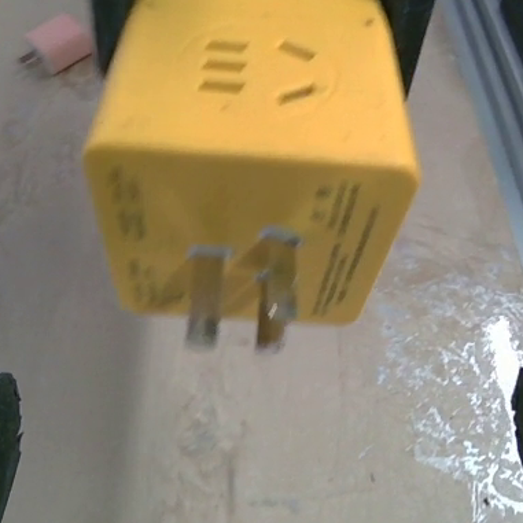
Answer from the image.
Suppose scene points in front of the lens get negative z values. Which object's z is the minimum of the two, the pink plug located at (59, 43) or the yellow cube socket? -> The pink plug.
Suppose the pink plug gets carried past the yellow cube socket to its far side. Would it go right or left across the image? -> Right.
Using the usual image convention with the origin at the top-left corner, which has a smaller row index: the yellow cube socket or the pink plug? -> The pink plug.
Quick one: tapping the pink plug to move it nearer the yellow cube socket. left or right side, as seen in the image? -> Left.
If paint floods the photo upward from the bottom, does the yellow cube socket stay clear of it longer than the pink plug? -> No.
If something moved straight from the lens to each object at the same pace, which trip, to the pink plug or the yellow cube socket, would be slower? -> The pink plug.
